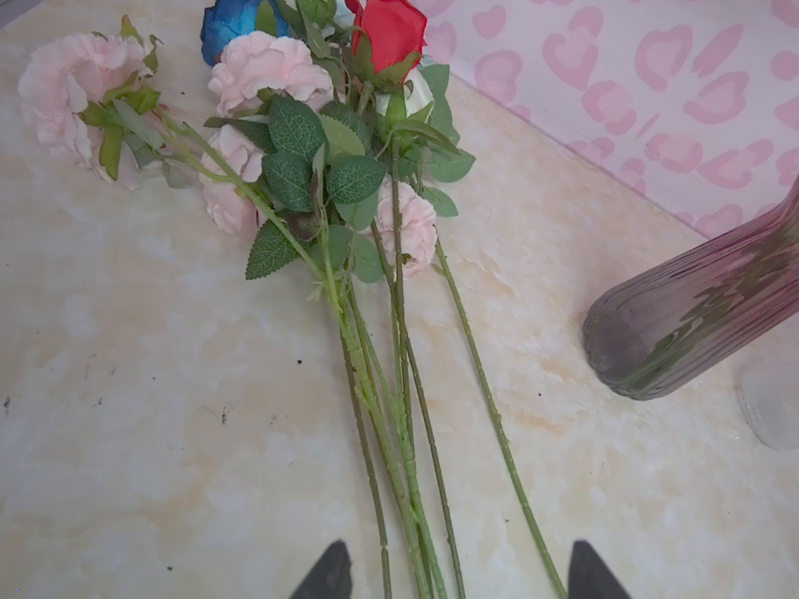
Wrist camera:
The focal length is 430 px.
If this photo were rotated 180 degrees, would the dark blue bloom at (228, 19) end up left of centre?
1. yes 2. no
2
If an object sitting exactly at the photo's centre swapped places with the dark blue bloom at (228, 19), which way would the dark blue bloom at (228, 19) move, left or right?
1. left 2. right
2
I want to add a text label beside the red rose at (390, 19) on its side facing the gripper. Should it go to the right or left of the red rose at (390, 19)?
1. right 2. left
1
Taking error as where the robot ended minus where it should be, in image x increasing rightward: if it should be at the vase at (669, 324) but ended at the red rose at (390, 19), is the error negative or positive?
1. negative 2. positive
1
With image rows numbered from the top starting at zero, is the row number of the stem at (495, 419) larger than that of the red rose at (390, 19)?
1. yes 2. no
1
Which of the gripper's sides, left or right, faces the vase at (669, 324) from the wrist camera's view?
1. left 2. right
2
